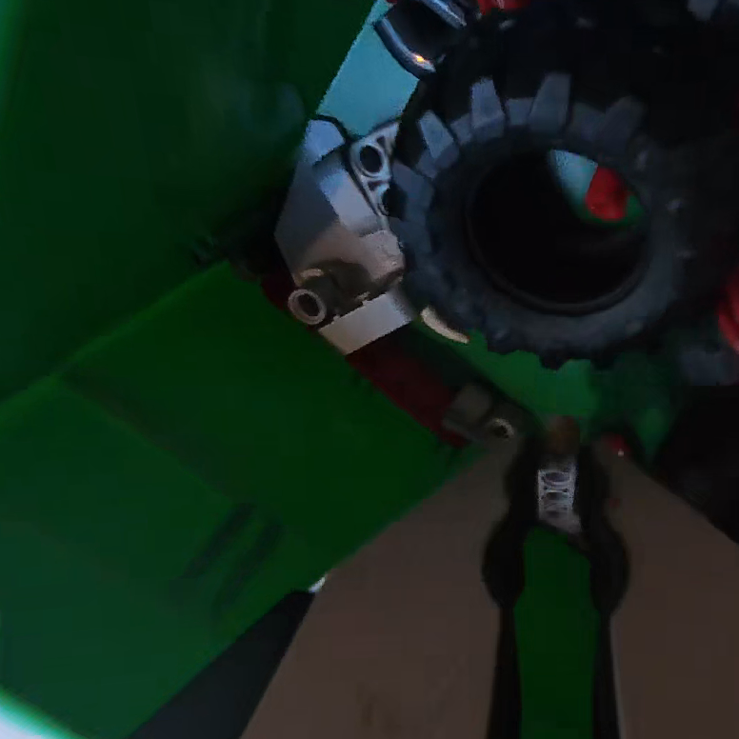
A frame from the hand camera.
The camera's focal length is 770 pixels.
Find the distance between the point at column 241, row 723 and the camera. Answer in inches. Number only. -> 3.1
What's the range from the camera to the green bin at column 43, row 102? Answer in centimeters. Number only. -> 10.2
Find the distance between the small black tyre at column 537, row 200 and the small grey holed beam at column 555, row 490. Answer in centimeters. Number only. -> 5.3
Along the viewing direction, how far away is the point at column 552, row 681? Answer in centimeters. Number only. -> 15.5
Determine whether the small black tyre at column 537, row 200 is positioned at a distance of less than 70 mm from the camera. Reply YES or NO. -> NO
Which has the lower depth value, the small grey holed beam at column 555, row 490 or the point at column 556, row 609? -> small grey holed beam at column 555, row 490
